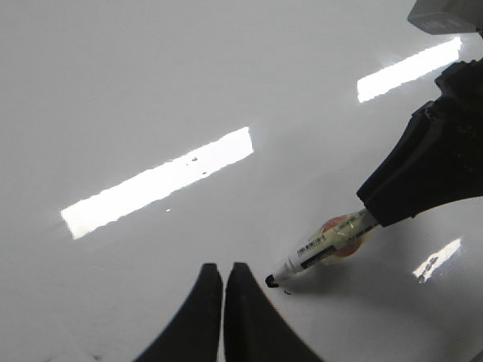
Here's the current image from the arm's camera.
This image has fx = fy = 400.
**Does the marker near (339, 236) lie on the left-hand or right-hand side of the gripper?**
Right

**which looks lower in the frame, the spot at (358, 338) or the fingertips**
The spot at (358, 338)

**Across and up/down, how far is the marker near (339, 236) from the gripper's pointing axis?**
8.0 centimetres to the right; 5.9 centimetres down

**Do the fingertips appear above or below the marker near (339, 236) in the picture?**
Below

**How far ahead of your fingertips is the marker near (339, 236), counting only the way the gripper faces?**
14.0 centimetres

